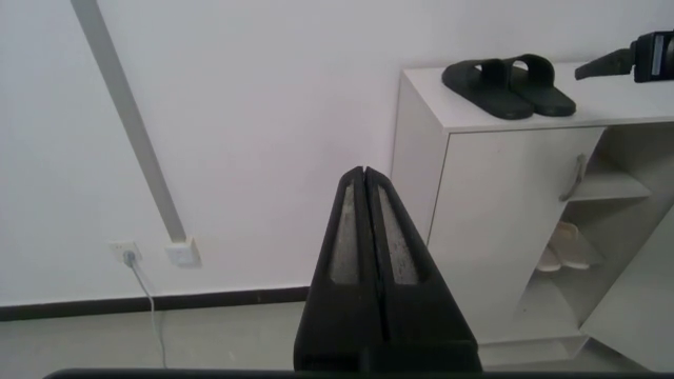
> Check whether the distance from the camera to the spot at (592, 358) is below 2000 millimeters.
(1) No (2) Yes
2
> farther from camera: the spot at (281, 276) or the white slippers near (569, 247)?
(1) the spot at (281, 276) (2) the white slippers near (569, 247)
1
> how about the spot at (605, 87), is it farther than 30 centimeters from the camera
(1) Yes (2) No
1
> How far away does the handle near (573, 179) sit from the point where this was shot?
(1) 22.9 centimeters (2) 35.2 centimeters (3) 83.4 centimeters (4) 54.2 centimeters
4
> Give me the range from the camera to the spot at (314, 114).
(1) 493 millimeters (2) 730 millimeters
2
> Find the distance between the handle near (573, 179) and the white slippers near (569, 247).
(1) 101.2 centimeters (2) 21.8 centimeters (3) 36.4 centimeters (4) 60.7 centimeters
3
